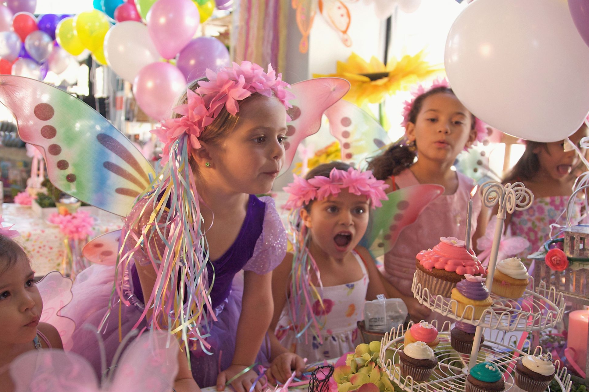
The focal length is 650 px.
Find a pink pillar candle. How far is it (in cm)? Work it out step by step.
Pixel: (579, 335)
Opposite edges: (578, 310), (582, 370)
Size in pixels = √((582 - 578)² + (370 - 310)²) = 60 px
Real size ≈ 11.9 cm
Distance = focal length × real size / size in pixels = 650 × 11.9 / 60 = 128.9 cm
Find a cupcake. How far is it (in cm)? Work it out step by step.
Pixel: (446, 266)
Opposite edges: (415, 278), (475, 254)
Size in pixels = √((475 - 415)² + (278 - 254)²) = 65 px
Real size ≈ 10.4 cm
Distance = focal length × real size / size in pixels = 650 × 10.4 / 65 = 104.0 cm
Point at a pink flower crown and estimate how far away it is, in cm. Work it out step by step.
Pixel: (221, 98)
Opposite edges: (153, 132), (274, 72)
Size in pixels = √((274 - 153)² + (132 - 72)²) = 135 px
Real size ≈ 24.4 cm
Distance = focal length × real size / size in pixels = 650 × 24.4 / 135 = 117.5 cm
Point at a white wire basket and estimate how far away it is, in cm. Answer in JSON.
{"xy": [457, 372], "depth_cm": 111.2}
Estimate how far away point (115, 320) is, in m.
1.39
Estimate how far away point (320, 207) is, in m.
1.57
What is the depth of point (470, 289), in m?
0.97
